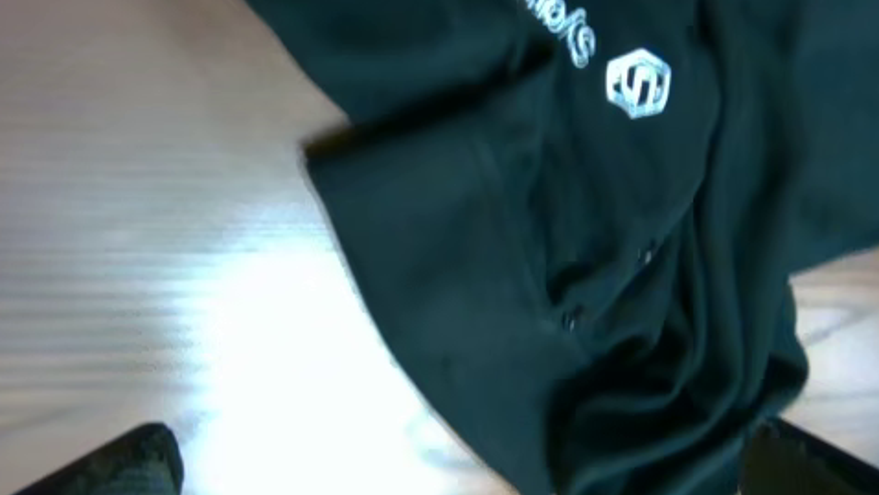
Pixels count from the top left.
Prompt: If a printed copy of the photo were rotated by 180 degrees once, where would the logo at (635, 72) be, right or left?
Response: Left.

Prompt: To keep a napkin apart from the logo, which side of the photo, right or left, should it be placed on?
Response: Left.

